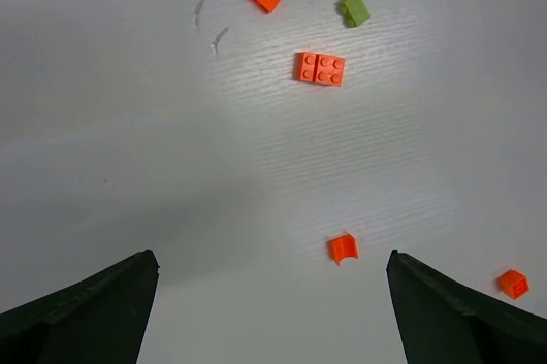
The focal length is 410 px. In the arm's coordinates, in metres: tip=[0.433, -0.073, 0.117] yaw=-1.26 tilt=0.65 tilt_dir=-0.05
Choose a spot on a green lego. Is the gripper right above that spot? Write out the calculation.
Green lego: pixel (352, 8)
Going straight down, the gripper lands at: (231, 196)
Gap right in the picture ~ 0.071 m
Gap up in the picture ~ 0.107 m
Picture right, in the arm's axes = (cos(yaw), sin(yaw)) = (cos(-1.26), sin(-1.26)) = (0.306, -0.952)
Picture up, in the arm's axes = (-sin(yaw), cos(yaw)) = (0.952, 0.306)
Move = gap right * picture right + gap up * picture up = 0.071 * (0.306, -0.952) + 0.107 * (0.952, 0.306) = (0.124, -0.035) m
Goal = tip + move = (0.433, -0.073) + (0.124, -0.035) = (0.557, -0.108) m
Length of the move = sqrt(0.124**2 + (-0.035)**2) = 0.129 m
Lined up (within 0.02 m)? 0.129 >= 0.02, so no
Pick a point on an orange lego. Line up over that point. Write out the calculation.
Orange lego: pixel (513, 282)
Going straight down, the gripper lands at: (231, 196)
Gap right in the picture ~ 0.224 m
Gap up in the picture ~ -0.085 m
Picture right, in the arm's axes = (cos(yaw), sin(yaw)) = (cos(-1.26), sin(-1.26)) = (0.306, -0.952)
Picture up, in the arm's axes = (-sin(yaw), cos(yaw)) = (0.952, 0.306)
Move = gap right * picture right + gap up * picture up = 0.224 * (0.306, -0.952) + (-0.085) * (0.952, 0.306) = (-0.012, -0.239) m
Goal = tip + move = (0.433, -0.073) + (-0.012, -0.239) = (0.421, -0.312) m
Length of the move = sqrt((-0.012)**2 + (-0.239)**2) = 0.239 m
Lined up before moving (within 0.02 m)? 0.239 >= 0.02, so no
